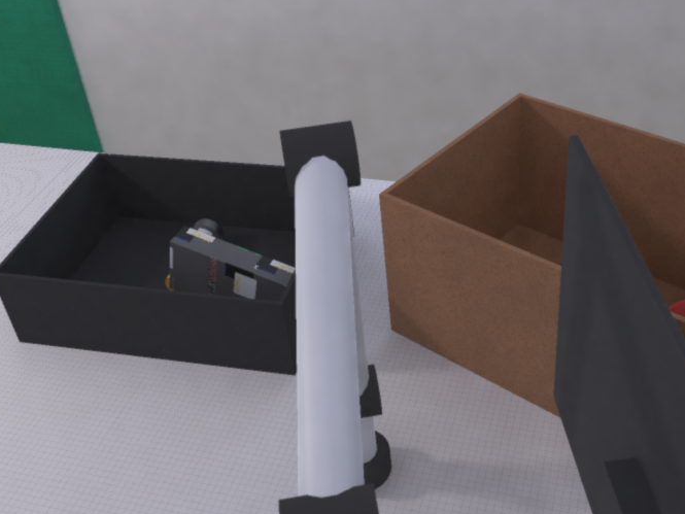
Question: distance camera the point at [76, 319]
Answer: 122 cm

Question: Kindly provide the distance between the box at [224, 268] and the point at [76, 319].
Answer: 21 cm

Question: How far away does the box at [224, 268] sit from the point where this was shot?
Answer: 120 cm

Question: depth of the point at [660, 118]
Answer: 168 cm

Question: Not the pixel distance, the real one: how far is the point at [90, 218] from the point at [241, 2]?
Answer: 62 cm

